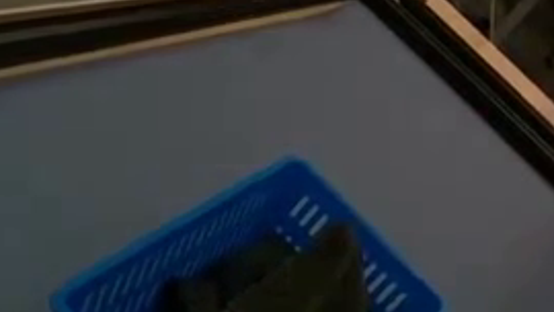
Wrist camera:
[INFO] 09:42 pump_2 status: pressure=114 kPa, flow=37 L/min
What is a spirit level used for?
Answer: Checking that a surface is level
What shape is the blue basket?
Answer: Rectangular
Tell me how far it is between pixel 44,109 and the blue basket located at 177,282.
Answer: Approximately 13.1 cm
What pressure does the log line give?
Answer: 114 kPa
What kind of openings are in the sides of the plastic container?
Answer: Rows of narrow slots
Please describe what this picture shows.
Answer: A blue plastic basket holding something dark sits on a plain grey surface with dark and light-coloured edging, in dim light.
